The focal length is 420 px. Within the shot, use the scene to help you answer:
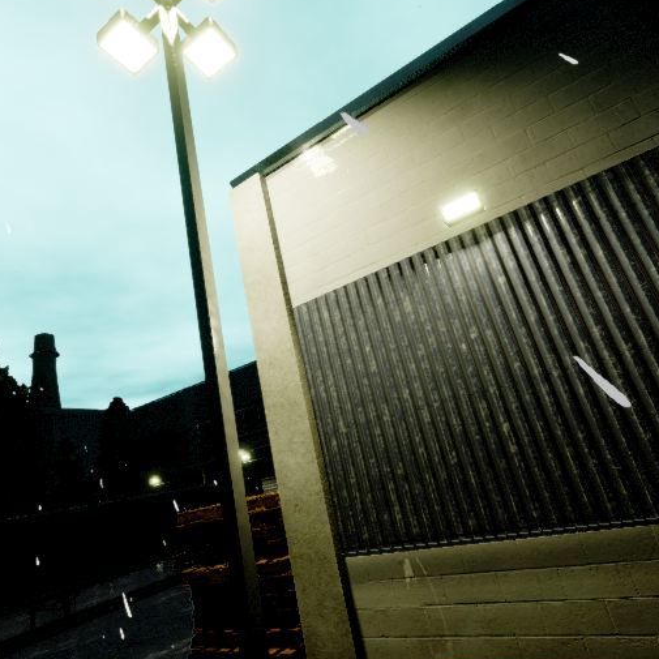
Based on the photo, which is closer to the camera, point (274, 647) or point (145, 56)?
point (274, 647)

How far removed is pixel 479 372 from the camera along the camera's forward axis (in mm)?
4973

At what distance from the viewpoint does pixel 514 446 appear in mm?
4652

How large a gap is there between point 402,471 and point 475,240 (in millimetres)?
2988

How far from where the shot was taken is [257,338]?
639cm

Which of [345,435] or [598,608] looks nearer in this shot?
[598,608]

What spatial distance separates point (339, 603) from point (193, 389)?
23.8 meters

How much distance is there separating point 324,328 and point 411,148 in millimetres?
2809

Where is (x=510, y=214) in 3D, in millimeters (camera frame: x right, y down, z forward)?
(2150, -1369, 5154)

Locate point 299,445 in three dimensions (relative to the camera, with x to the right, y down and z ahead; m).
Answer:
(-0.43, 1.60, 5.69)

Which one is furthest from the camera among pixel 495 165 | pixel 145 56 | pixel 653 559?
pixel 145 56

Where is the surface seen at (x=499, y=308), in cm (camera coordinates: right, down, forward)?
(196, -24, 501)

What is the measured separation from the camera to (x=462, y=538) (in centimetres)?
472

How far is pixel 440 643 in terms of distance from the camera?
4.61 metres

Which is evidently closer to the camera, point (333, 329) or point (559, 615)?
point (559, 615)

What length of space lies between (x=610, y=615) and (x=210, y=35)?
907cm

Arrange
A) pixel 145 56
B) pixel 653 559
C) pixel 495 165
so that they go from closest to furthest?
pixel 653 559 < pixel 495 165 < pixel 145 56

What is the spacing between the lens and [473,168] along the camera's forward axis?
5.49m

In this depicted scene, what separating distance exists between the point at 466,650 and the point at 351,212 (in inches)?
219

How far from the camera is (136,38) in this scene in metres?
6.43

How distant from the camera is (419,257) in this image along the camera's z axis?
5.60 metres

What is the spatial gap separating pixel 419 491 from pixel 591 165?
165 inches

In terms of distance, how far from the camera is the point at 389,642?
15.9 feet
